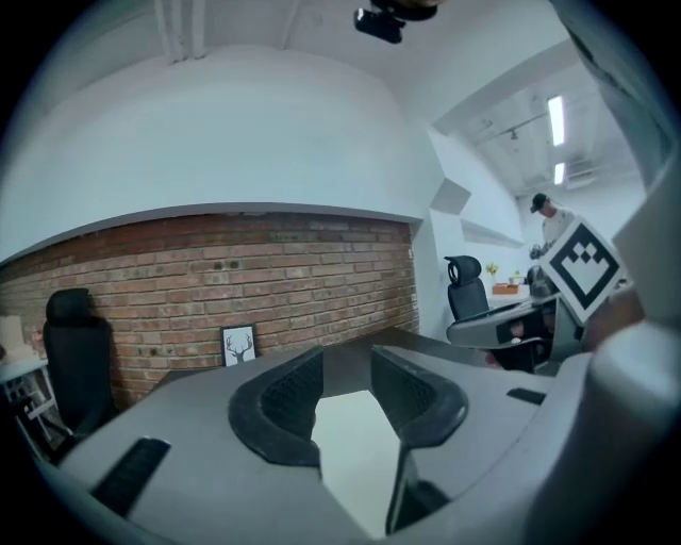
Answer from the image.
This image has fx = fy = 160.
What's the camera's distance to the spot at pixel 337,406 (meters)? About 0.305 m.
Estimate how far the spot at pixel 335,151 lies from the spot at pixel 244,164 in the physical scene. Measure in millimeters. About 439 mm.
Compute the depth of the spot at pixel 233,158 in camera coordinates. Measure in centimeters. About 50.3 cm.
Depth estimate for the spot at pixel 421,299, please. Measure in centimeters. About 100.5 cm.
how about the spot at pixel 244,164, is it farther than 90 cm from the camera No.
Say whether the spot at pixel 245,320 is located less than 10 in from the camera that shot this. No.
